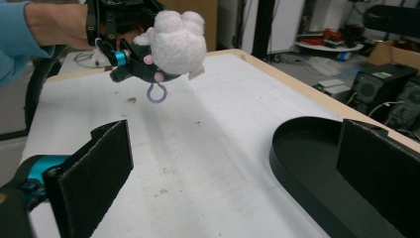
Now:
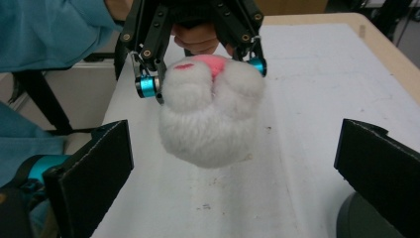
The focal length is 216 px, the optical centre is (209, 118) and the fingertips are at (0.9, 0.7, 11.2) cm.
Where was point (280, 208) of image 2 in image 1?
[227, 170]
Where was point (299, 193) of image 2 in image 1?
[237, 156]
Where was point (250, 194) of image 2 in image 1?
[199, 169]
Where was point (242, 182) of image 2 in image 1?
[189, 164]
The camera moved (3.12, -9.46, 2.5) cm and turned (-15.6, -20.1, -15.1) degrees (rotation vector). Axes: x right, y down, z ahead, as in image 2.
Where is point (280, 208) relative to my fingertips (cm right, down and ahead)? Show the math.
Match in image 1: (227, 170)
Lens distortion: small
Corrected for the turn = (227, 170) rotated by (15.6, 20.1, 15.1) degrees = (299, 126)
Shift in y = 126 - 208 = -82 px
Pixels from centre = 126 - 118 = 8 px
Depth = (focal length · move down - pixels from centre · move ahead) / shift = (216 · (-9.46) - 8 · 2.5) / (-82) = (-2043.36 - 20) / (-82) = -2063.36 / (-82) = 25.2 cm
Right of the camera = (x - centre x) · depth / focal length = (280 - 209) · 25.2 / 216 = 8.3 cm
Down from the camera = (y - centre y) · depth / focal length = (208 - 118) · 25.2 / 216 = 10.5 cm
Offset = (right, down, depth) - fingertips = (8.3, 10.5, 25.2) - (0.9, 0.7, 11.2) = (7.4, 9.8, 14.0) cm
Between the fingers? no
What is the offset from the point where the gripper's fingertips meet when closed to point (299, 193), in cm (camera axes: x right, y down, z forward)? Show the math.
Match in image 1: (237, 156)
Lens distortion: small
Corrected for the turn = (237, 156) rotated by (15.6, 20.1, 15.1) degrees = (315, 115)
Shift in y = 115 - 193 = -78 px
Pixels from centre = 115 - 118 = -3 px
Depth = (focal length · move down - pixels from centre · move ahead) / shift = (216 · (-9.46) - (-3) · 2.5) / (-78) = (-2043.36 - (-7.5)) / (-78) = -2035.86 / (-78) = 26.1 cm
Right of the camera = (x - centre x) · depth / focal length = (299 - 209) · 26.1 / 216 = 10.9 cm
Down from the camera = (y - centre y) · depth / focal length = (193 - 118) · 26.1 / 216 = 9.1 cm
Offset = (right, down, depth) - fingertips = (10.9, 9.1, 26.1) - (0.9, 0.7, 11.2) = (10.0, 8.4, 14.9) cm
Between the fingers? no
